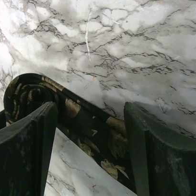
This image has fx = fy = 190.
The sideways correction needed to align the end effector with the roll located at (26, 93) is 69 mm left.
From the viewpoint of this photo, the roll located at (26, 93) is 199 mm away.
